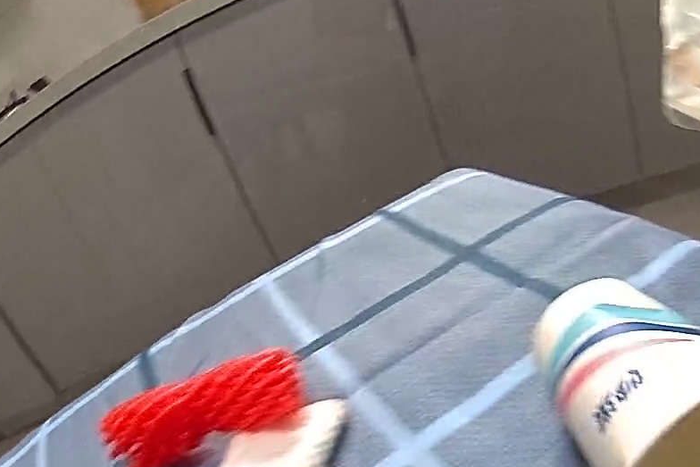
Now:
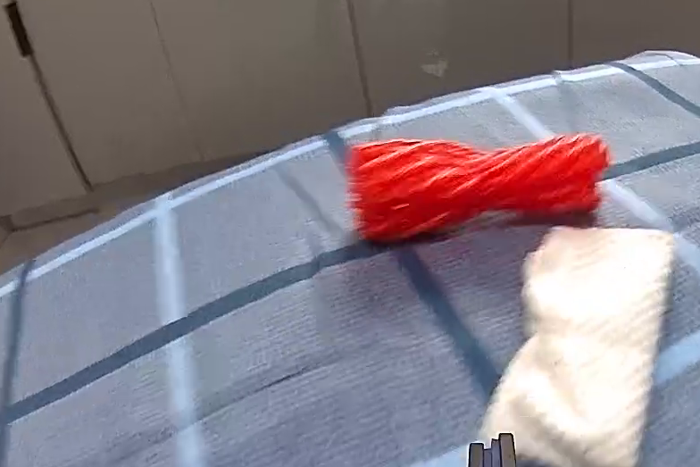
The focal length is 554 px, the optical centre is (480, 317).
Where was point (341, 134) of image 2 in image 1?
[149, 353]
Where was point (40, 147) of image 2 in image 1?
[6, 360]
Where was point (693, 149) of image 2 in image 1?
[414, 286]
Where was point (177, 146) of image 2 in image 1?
[125, 342]
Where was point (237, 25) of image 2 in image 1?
[146, 221]
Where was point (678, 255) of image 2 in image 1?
[354, 412]
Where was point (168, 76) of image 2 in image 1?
[100, 279]
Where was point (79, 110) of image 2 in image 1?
[31, 321]
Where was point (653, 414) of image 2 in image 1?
out of view
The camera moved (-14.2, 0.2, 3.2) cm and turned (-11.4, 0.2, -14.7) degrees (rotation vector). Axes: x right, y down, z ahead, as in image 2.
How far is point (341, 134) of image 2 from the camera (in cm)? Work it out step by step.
In image 1: (149, 353)
Lens distortion: too large to triangulate
Depth by eye ≈ 29.5 cm
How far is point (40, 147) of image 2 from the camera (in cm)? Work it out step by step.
In image 1: (6, 360)
Lens distortion: too large to triangulate
Depth by eye ≈ 105.0 cm
